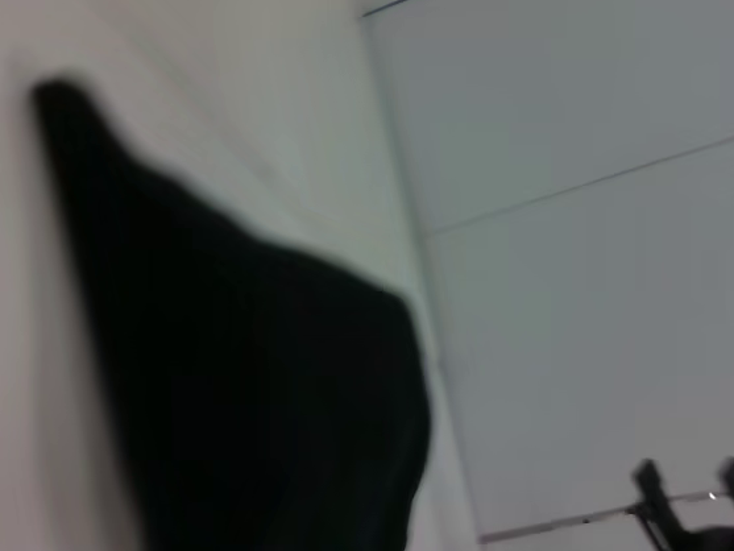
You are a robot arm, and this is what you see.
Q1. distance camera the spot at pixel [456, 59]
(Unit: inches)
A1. 44.9 inches

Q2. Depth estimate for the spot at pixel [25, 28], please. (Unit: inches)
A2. 12.4 inches

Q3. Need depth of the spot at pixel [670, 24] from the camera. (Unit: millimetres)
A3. 1043 millimetres

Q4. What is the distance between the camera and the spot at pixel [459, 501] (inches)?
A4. 33.2 inches

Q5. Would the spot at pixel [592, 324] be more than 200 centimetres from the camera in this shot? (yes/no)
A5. no

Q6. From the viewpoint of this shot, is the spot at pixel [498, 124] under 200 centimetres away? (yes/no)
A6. yes

